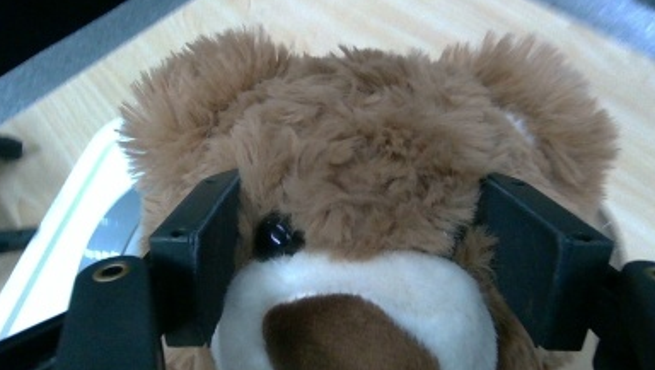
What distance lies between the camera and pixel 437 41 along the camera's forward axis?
1.144 feet

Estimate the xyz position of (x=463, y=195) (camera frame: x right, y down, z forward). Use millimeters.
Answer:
(35, 3, 97)

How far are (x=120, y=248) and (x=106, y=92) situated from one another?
7.75 inches

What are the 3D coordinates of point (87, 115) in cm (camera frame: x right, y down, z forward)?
(-23.2, -6.8, 35.1)

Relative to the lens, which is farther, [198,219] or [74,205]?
[74,205]

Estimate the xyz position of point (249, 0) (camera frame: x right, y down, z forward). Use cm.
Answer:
(-8.4, -19.9, 39.5)

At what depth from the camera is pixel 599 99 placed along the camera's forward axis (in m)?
0.31

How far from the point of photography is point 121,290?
0.06 m

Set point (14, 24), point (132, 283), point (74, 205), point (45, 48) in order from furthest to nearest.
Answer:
point (45, 48) → point (14, 24) → point (74, 205) → point (132, 283)

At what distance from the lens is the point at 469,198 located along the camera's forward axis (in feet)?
0.32

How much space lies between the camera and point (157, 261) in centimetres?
6.9

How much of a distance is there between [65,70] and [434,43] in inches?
48.31

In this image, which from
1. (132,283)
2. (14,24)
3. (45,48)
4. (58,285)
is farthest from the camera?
(45,48)

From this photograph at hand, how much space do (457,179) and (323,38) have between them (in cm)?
30.4

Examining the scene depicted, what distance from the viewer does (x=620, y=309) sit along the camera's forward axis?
64mm

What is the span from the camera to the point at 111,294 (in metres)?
0.06

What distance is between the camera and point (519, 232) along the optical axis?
0.267ft

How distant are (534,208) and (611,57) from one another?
33.8cm

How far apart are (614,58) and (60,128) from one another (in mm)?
510

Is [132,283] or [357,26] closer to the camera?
[132,283]

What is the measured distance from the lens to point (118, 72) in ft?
1.22

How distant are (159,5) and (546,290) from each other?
4.656 feet

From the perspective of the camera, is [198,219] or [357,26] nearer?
[198,219]
